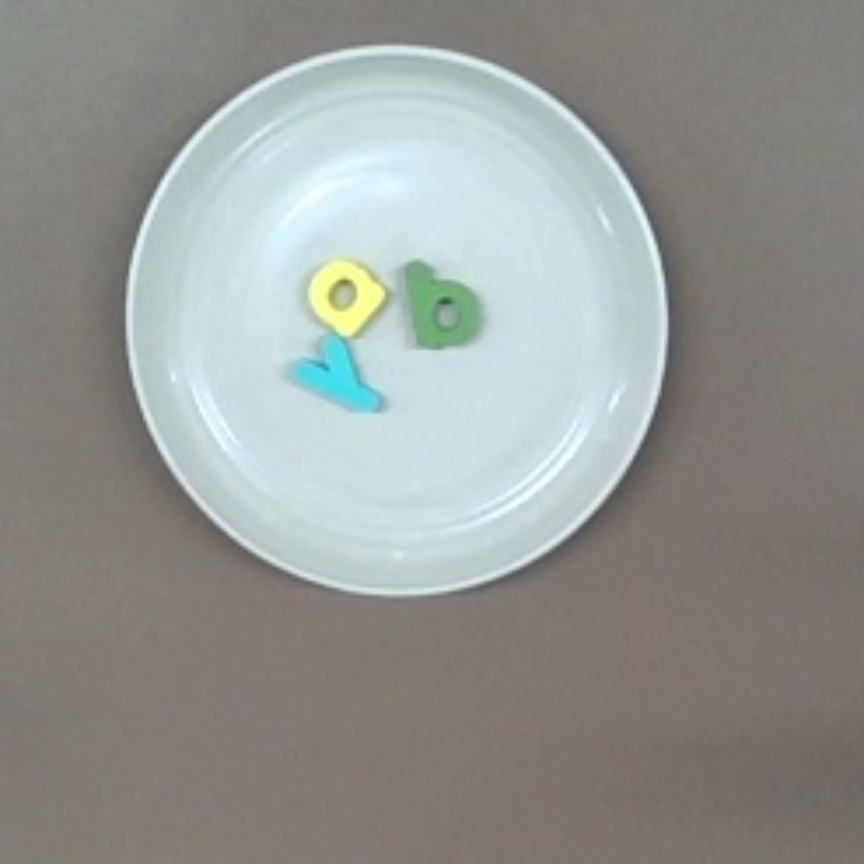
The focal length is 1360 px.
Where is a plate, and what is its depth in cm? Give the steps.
Pixel: (386, 456)
Edges: (397, 47), (397, 592)
Span in pixels = 592 - 47 = 545 px
Actual span ≈ 19.8 cm
Depth = focal length * actual span / span in pixels = 1360 * 19.8 / 545 = 49.4 cm
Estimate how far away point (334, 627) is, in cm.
55.6
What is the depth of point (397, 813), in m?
0.58
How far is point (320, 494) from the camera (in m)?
0.53
